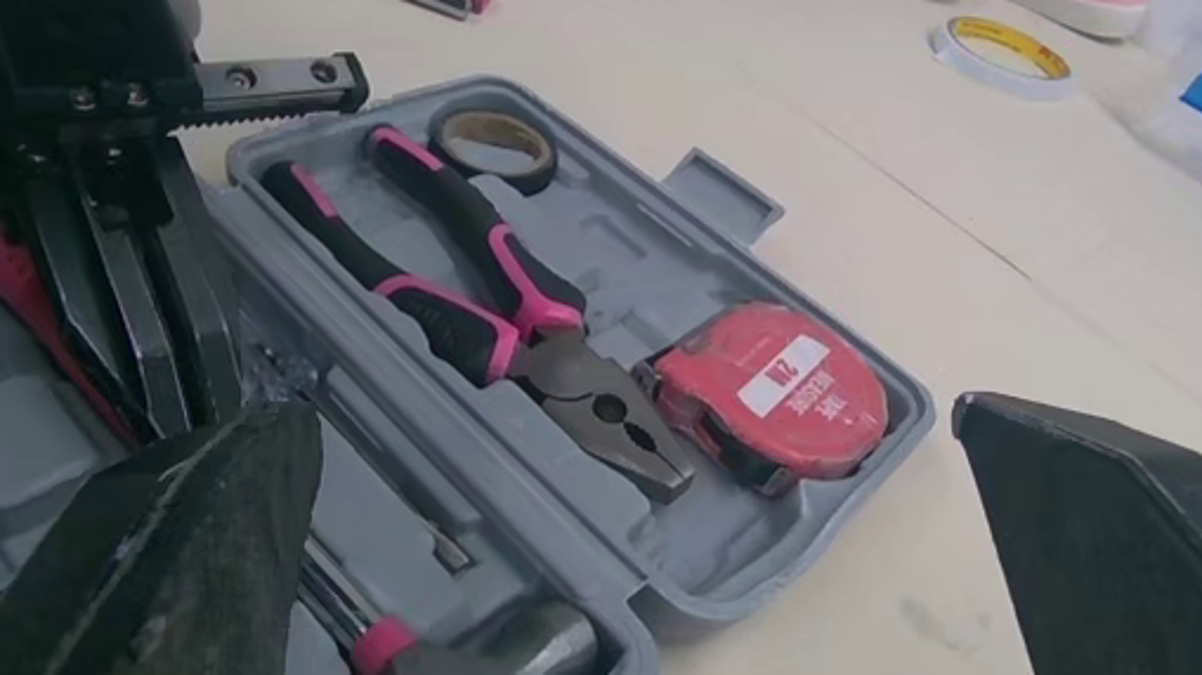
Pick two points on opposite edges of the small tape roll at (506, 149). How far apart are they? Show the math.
Physical size ≈ 4.5 cm
Edge pixels: (433, 123), (555, 167)
Apparent size = √((555 - 433)² + (167 - 123)²) = 130 px
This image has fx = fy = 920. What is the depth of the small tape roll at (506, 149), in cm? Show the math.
Distance from the camera = focal length · physical size / apparent size = 920 · 4.5 / 130 = 31.8 cm
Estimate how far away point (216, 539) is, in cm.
6.9
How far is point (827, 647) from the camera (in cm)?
22.7
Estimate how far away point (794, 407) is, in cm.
24.9
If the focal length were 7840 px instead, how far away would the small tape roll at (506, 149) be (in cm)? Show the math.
Distance from the camera = focal length · physical size / apparent size = 7840 · 4.5 / 130 = 271.4 cm
